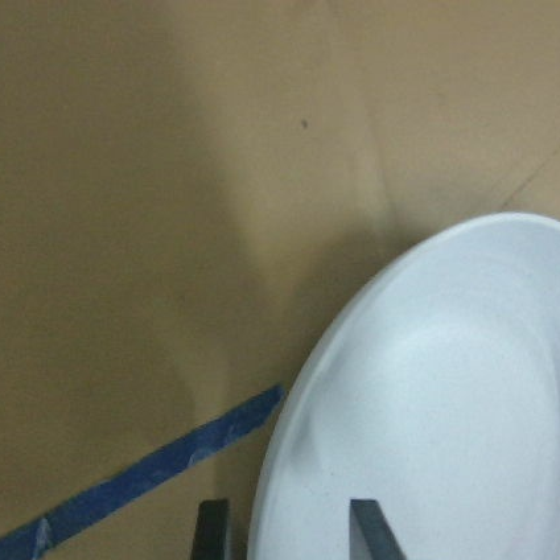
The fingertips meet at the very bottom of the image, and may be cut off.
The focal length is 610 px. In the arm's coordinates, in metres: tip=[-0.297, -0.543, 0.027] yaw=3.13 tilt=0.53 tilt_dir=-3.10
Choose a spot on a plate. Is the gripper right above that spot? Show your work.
Plate: at (473, 395)
Spot straight below the gripper: (251, 514)
Gap right in the image ~ 0.099 m
Gap up in the image ~ 0.022 m
Image right, in the arm's axes = (cos(yaw), sin(yaw)) = (cos(3.13), sin(3.13)) = (-1.000, 0.012)
Image up, in the arm's axes = (-sin(yaw), cos(yaw)) = (-0.012, -1.000)
Move = gap right * image right + gap up * image up = 0.099 * (-1.000, 0.012) + 0.022 * (-0.012, -1.000) = (-0.099, -0.021) m
Goal = tip + move = (-0.297, -0.543) + (-0.099, -0.021) = (-0.396, -0.564) m
Distance to move = sqrt((-0.099)**2 + (-0.021)**2) = 0.101 m
Lined up (within 0.02 m)? 0.101 >= 0.02, so no
